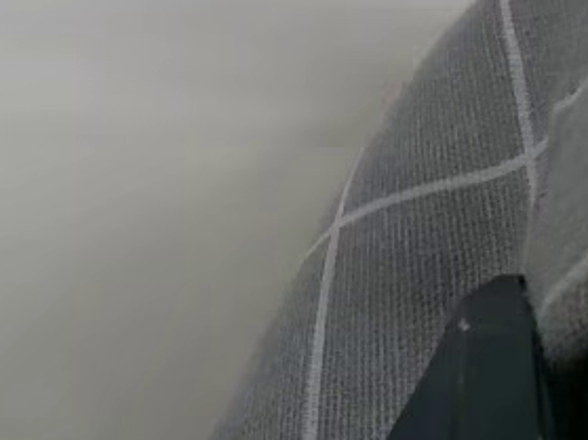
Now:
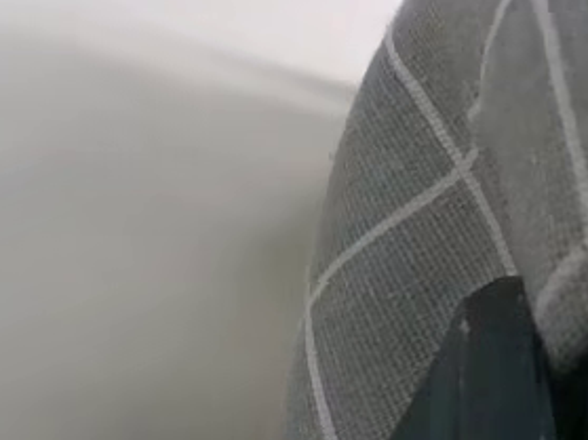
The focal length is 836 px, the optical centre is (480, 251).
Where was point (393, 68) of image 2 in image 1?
moved
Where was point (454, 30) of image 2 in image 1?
moved
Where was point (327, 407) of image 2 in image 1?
moved
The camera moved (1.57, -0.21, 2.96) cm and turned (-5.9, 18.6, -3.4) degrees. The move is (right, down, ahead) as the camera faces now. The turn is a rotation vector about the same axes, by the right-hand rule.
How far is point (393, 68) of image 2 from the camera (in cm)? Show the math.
In image 1: it moved, so can't triangulate
Estimated depth ≈ 13.4 cm
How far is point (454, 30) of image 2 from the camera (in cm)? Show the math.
In image 1: it moved, so can't triangulate
Estimated depth ≈ 12.1 cm
